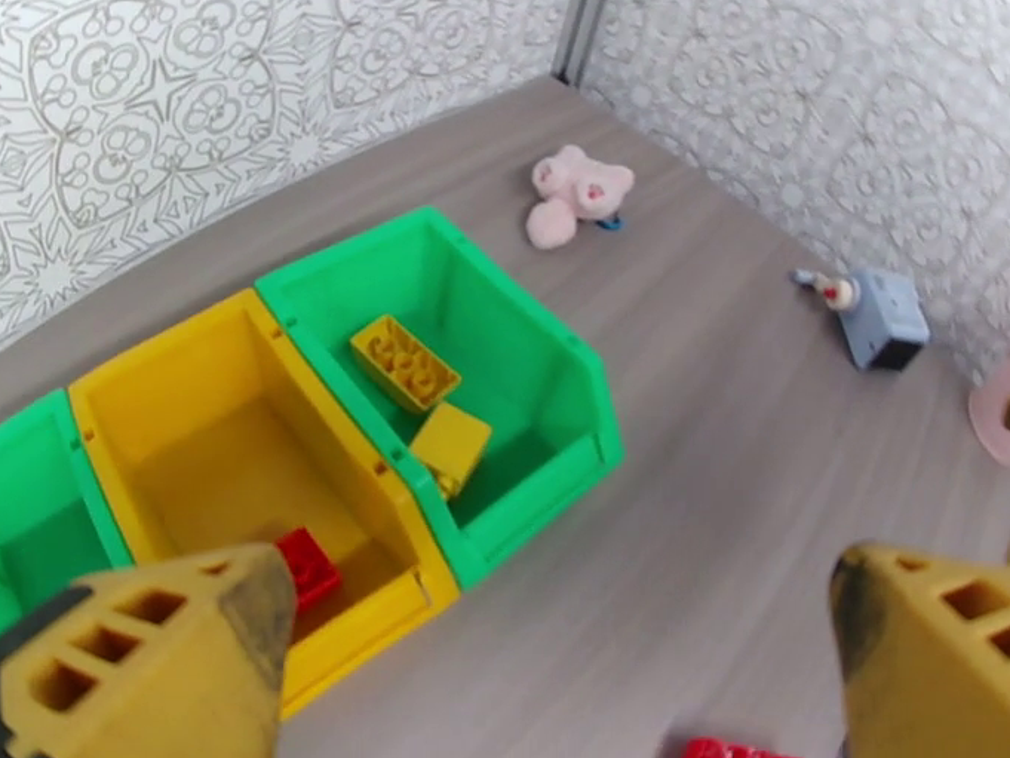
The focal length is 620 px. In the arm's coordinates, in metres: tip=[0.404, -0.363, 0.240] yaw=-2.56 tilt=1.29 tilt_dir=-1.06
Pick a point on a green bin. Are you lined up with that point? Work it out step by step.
Green bin: at (522, 350)
Spot straight below the gripper: (445, 713)
Offset right in the image ≈ 0.022 m
Offset up in the image ≈ 0.192 m
Image right, in the arm's axes = (cos(yaw), sin(yaw)) = (cos(-2.56), sin(-2.56)) = (-0.836, -0.549)
Image up, in the arm's axes = (-sin(yaw), cos(yaw)) = (0.549, -0.836)
Move = offset right × image right + offset up × image up = 0.022 × (-0.836, -0.549) + 0.192 × (0.549, -0.836) = (0.087, -0.173) m
Goal = tip + move = (0.404, -0.363) + (0.087, -0.173) = (0.491, -0.536) m
Distance to move = √(0.087² + (-0.173)²) = 0.194 m
Lined up (within 0.02 m)? 0.194 ≥ 0.02, so no
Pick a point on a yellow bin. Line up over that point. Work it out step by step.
Yellow bin: at (193, 395)
Spot straight below the gripper: (445, 713)
Offset right in the image ≈ -0.157 m
Offset up in the image ≈ 0.139 m
Image right, in the arm's axes = (cos(yaw), sin(yaw)) = (cos(-2.56), sin(-2.56)) = (-0.836, -0.549)
Image up, in the arm's axes = (-sin(yaw), cos(yaw)) = (0.549, -0.836)
Move = offset right × image right + offset up × image up = -0.157 × (-0.836, -0.549) + 0.139 × (0.549, -0.836) = (0.208, -0.030) m
Goal = tip + move = (0.404, -0.363) + (0.208, -0.030) = (0.612, -0.393) m
Distance to move = √(0.208² + (-0.030)²) = 0.210 m
Lined up before the move (within 0.02 m)? 0.210 ≥ 0.02, so no
